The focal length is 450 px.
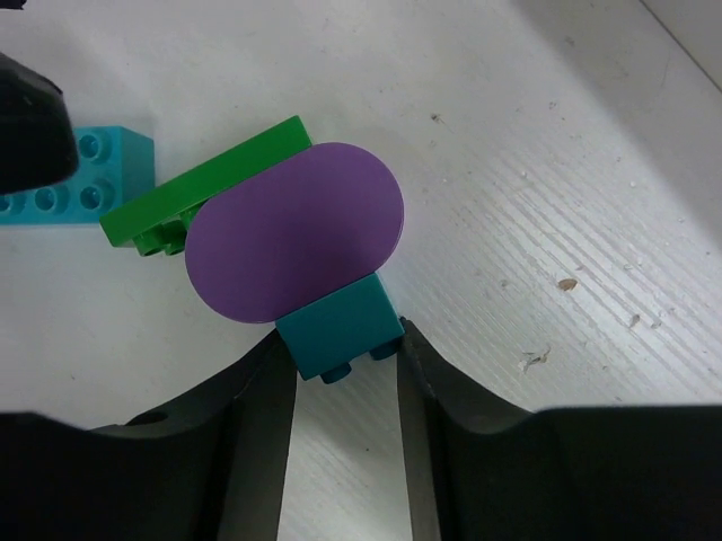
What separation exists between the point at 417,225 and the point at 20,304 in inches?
6.08

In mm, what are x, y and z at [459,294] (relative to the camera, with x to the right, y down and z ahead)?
(32, 7, 150)

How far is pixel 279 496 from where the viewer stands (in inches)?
4.36

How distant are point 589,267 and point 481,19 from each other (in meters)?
0.09

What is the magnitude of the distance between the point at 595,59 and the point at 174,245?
0.14m

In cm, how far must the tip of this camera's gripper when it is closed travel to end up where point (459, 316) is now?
3.8

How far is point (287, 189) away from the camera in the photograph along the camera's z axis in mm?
119

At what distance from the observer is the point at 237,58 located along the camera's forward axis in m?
0.15

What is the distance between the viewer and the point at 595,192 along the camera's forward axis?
0.14 meters

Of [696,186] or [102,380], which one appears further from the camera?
[102,380]

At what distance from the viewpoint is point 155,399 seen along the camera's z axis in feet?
0.54

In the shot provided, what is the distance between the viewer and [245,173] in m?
0.12

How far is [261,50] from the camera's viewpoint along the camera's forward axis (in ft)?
0.50

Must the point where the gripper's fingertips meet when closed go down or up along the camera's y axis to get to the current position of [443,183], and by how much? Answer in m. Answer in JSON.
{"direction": "up", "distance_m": 0.049}

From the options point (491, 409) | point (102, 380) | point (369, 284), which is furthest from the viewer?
point (102, 380)

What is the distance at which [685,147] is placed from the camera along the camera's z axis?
0.456 feet

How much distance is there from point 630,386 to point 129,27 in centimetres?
21.3

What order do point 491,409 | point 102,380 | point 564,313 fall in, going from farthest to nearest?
point 102,380 → point 564,313 → point 491,409

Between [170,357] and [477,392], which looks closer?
[477,392]

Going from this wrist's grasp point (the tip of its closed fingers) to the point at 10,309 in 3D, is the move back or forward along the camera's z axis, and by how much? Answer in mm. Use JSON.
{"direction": "forward", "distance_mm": 21}

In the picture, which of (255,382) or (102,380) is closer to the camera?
(255,382)

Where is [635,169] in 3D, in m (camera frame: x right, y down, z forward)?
(0.087, -0.033, 0.141)

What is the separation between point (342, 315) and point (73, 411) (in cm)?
12.4

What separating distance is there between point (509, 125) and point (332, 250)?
7.5 cm

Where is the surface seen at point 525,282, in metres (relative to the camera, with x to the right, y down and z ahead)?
(0.054, 0.003, 0.147)

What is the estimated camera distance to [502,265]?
148mm

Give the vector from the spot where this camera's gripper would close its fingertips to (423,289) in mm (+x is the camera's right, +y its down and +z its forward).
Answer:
(26, -14, 2)
